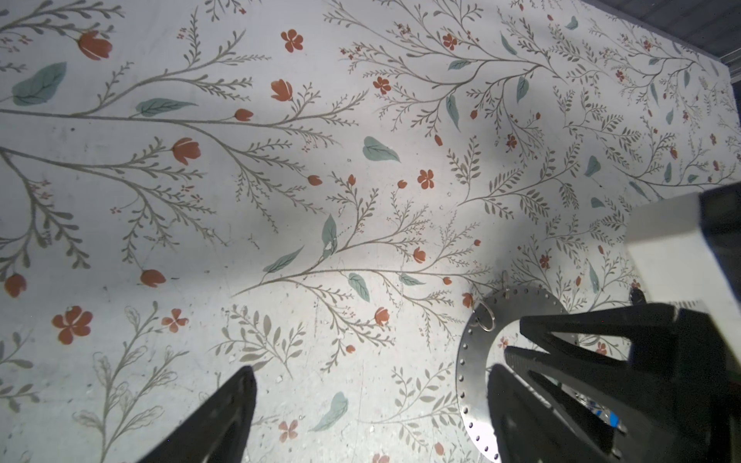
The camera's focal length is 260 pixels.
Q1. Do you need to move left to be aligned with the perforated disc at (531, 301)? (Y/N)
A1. N.

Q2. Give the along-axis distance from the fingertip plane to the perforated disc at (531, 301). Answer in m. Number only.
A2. 0.122

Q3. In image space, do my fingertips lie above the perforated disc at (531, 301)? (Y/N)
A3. N.

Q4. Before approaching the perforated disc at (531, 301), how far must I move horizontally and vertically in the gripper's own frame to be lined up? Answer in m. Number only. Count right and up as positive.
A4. 0.148, -0.071

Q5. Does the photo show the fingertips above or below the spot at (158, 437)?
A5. Above.

